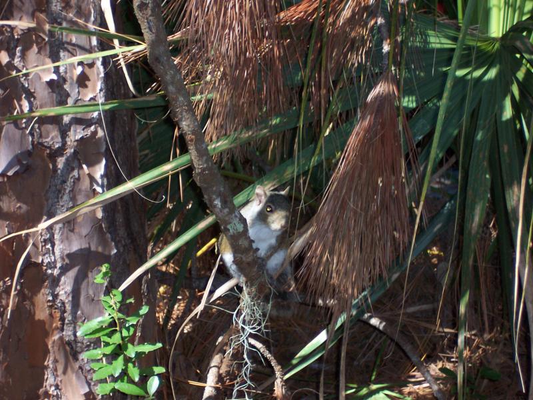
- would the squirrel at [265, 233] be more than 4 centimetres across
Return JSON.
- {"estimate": true}
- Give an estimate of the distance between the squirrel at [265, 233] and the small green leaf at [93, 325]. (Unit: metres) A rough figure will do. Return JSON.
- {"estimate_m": 0.39}
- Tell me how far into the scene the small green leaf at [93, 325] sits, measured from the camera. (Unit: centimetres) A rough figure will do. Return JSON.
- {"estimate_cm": 80}
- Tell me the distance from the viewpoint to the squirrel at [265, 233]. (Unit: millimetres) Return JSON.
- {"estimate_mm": 1149}
